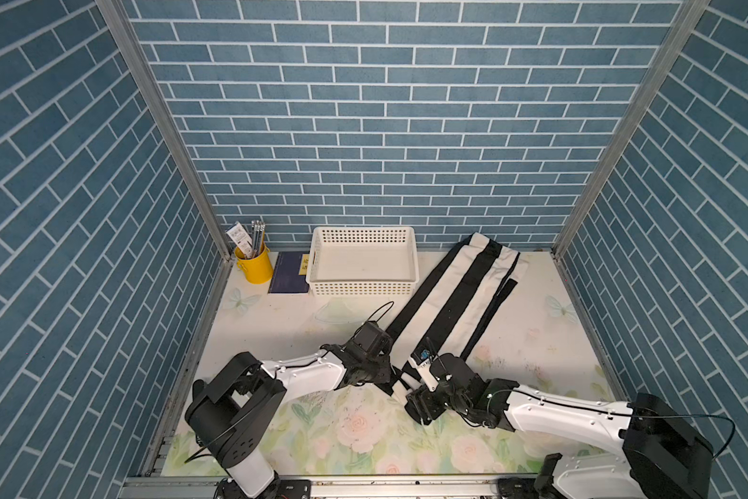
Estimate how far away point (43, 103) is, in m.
0.581
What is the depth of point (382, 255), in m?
1.218
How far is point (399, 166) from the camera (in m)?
1.016
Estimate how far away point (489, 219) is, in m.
1.166
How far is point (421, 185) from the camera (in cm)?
106.3
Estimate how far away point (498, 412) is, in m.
0.589
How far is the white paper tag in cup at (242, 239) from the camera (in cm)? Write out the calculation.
Actual size ≈ 10.2 cm
Edge pixels: (232, 225), (253, 253)
Size in pixels = √((253 - 232)² + (253 - 225)²) = 35 px
Focal length ≈ 350 px
Distance from the camera = focal length × actual size / size in pixels = 350 × 10.2 / 35 = 102.0 cm
